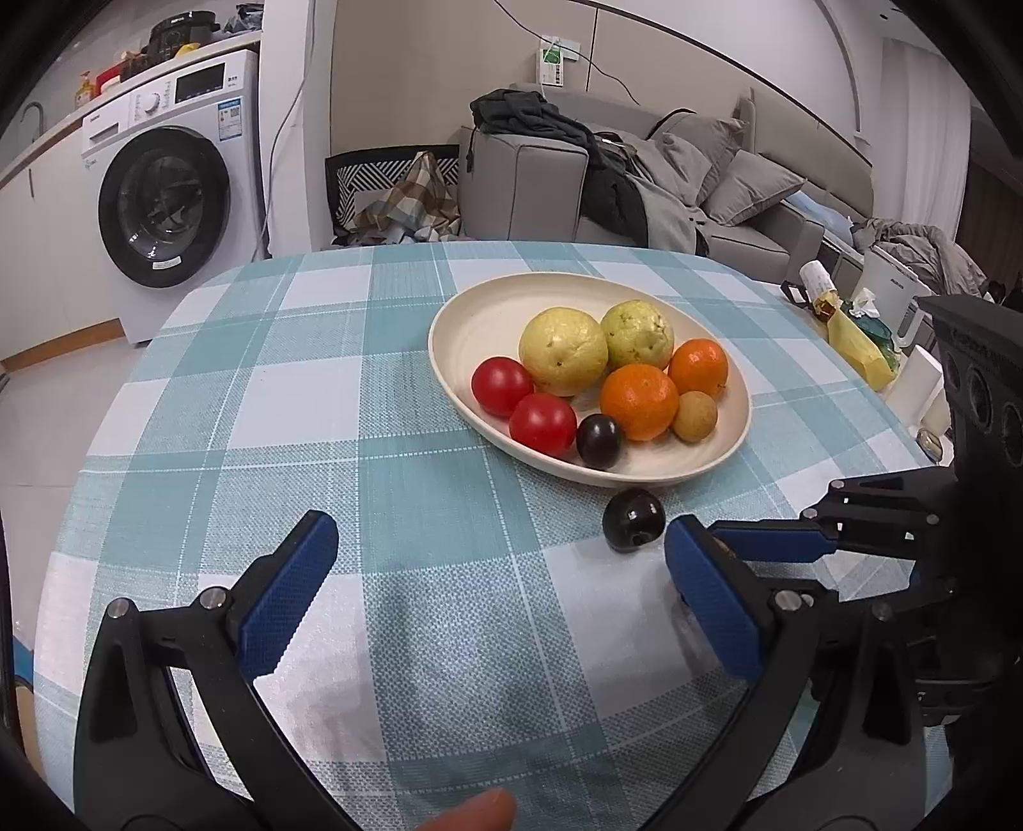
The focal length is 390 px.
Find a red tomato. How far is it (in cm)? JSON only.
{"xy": [502, 382], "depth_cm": 18.9}
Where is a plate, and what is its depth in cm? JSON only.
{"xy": [481, 324], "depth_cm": 26.2}
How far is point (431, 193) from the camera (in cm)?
132.3
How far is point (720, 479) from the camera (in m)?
0.190
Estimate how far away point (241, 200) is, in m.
0.780
